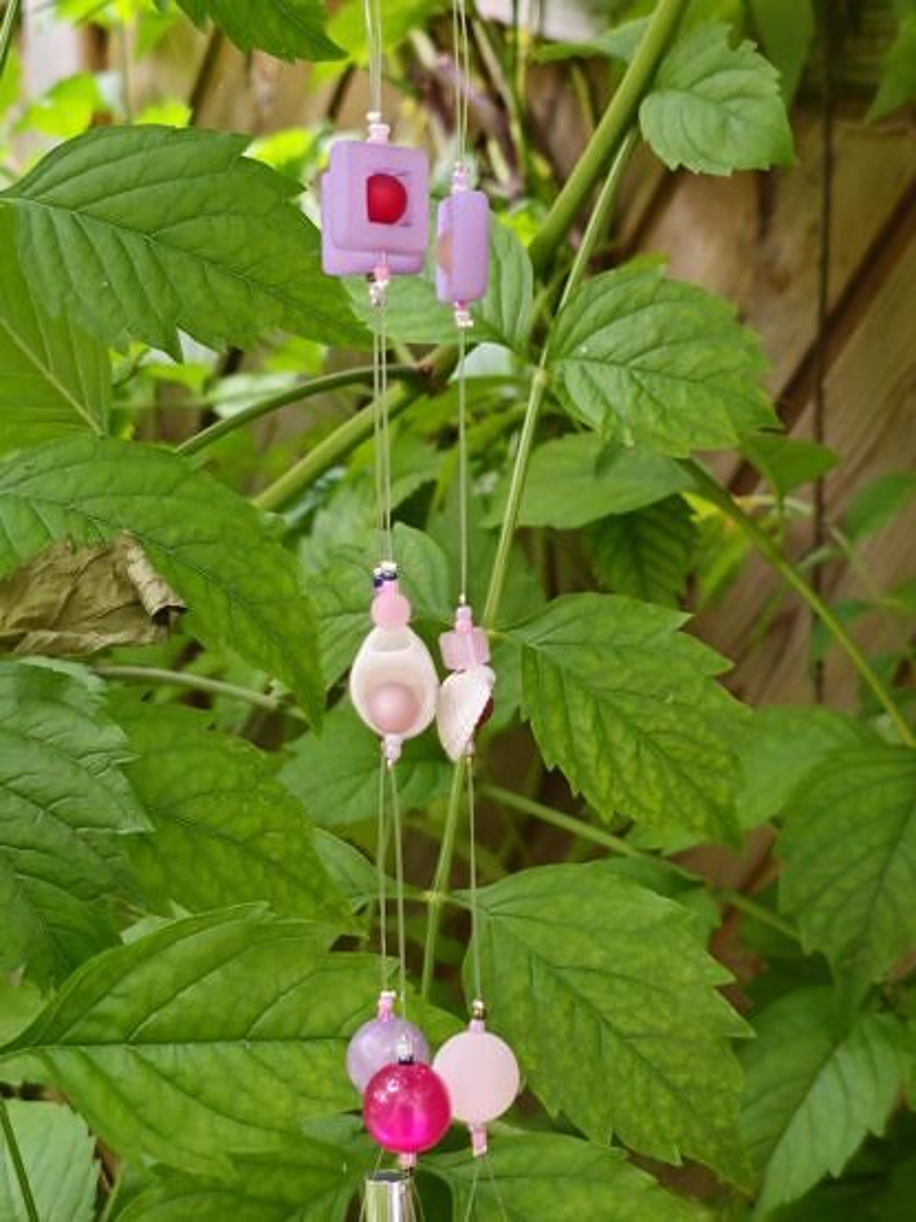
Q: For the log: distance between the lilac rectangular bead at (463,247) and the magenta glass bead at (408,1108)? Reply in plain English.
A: About 14.7 cm apart.
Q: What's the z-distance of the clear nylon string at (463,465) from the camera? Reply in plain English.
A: I'd estimate 47.9 cm.
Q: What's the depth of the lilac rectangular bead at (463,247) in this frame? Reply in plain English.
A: I'd estimate 49.0 cm.
